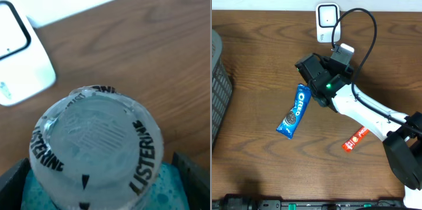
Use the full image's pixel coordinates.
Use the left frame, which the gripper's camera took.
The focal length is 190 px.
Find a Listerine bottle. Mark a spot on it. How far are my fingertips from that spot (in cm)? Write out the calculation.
Where the fingertips would meet: at (96, 173), depth ≈ 9.5 cm
Listerine bottle: at (96, 143), depth ≈ 7.1 cm
Forward = object depth − fingertip depth = 7.1 − 9.5 = -2.4 cm
Right of the fingertips ≈ 0.0 cm
Down from the fingertips ≈ -2.0 cm
Distance = √(forward² + right² + down²) = √((-2.4)² + 0.0² + (-2.0)²) = 3.1 cm
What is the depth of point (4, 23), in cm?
24.7
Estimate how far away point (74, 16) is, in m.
0.373
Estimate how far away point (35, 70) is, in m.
0.244
